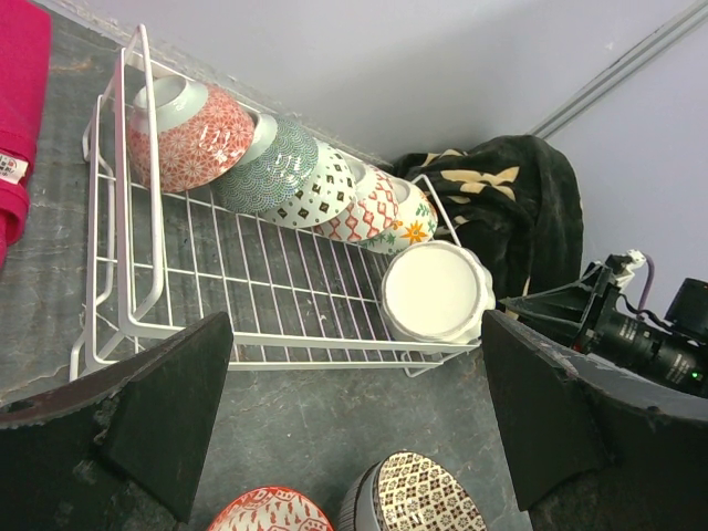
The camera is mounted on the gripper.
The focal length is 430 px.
Of pixel (607, 139) and pixel (65, 52), the more remote from the camera is pixel (607, 139).
Of pixel (428, 516) and pixel (412, 37), the more remote from the camera is pixel (412, 37).
Of pixel (565, 458) and pixel (355, 514), the more remote from the camera is pixel (355, 514).
A straight line from pixel (428, 516) to pixel (355, 514) would be 6.3 centimeters long.
Straight-line distance, pixel (607, 139) to pixel (412, 37): 46.3 centimeters.
Pixel (75, 364) sits 30.2 centimeters from the camera.
